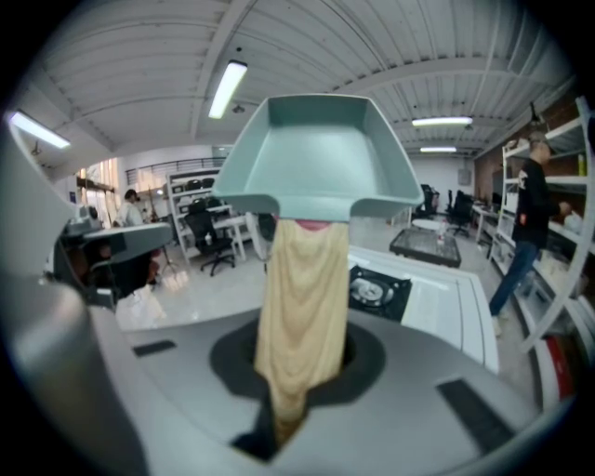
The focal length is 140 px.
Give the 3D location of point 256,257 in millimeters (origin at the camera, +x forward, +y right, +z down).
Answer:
(2693, -920, 466)

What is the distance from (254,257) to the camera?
104.29 inches

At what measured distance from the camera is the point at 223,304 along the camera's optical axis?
1488 mm

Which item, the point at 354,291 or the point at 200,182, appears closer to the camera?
the point at 354,291

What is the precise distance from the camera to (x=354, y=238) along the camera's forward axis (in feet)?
10.668

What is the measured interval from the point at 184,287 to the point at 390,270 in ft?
8.658

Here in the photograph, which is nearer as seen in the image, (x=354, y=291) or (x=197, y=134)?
(x=354, y=291)

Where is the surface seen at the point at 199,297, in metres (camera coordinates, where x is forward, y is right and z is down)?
(1.564, -1.408, 0.881)

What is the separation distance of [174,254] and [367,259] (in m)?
4.476

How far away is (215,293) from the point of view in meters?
1.674

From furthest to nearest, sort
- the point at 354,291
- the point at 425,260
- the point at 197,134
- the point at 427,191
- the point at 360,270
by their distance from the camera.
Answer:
1. the point at 427,191
2. the point at 197,134
3. the point at 425,260
4. the point at 360,270
5. the point at 354,291

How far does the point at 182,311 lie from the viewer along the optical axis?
50.93 inches

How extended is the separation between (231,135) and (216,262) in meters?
3.310

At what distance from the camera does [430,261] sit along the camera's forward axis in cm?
89.1

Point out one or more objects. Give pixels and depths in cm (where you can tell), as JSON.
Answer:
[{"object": "pan", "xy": [316, 157]}, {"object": "black stove", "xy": [377, 290], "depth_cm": 37.0}]

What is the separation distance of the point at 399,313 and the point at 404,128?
172.50 inches

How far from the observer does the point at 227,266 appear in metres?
2.376

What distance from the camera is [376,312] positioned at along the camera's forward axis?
0.300 m
